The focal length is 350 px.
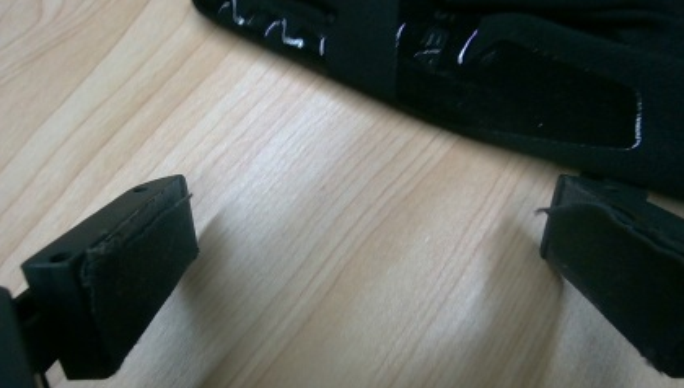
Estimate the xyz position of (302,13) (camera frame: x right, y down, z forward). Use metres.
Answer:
(-0.013, -0.058, 0.114)

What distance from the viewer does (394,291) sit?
90mm

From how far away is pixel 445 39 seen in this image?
107 millimetres

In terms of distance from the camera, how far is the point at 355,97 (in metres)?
0.113

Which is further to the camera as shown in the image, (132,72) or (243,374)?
(132,72)

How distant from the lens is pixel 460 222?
97 millimetres

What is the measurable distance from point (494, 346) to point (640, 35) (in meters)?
0.101

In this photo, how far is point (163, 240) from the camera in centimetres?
7.2

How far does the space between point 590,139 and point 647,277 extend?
52 millimetres

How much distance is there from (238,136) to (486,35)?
0.264 feet

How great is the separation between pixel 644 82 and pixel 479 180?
52 mm

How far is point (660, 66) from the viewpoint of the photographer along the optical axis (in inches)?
3.81

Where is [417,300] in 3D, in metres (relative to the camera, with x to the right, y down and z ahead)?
(0.019, 0.027, 0.089)

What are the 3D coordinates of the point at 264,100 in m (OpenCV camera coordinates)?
(-0.025, -0.030, 0.112)

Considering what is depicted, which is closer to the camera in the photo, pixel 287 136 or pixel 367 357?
pixel 367 357

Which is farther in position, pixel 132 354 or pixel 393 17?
pixel 393 17

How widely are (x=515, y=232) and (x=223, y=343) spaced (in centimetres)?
8.1

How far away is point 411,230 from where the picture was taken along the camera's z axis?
0.315ft

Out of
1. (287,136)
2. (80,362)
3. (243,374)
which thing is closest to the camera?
(80,362)

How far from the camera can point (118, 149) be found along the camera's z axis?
0.341 feet

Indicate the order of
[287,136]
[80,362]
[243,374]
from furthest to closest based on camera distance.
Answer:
[287,136], [243,374], [80,362]

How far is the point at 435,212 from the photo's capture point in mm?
98
